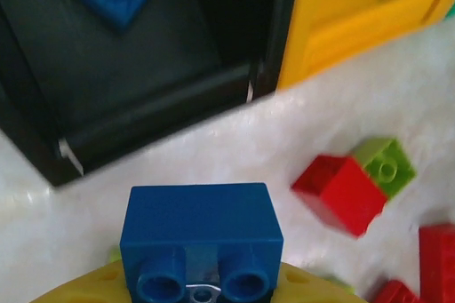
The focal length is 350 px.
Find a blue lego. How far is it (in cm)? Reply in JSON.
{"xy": [202, 245], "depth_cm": 6.7}
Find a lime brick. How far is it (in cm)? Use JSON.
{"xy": [382, 157], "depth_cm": 22.1}
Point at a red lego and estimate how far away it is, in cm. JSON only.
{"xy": [449, 245], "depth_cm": 24.0}
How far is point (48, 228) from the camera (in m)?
0.187
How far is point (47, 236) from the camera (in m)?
0.188
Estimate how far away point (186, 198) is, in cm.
7.8
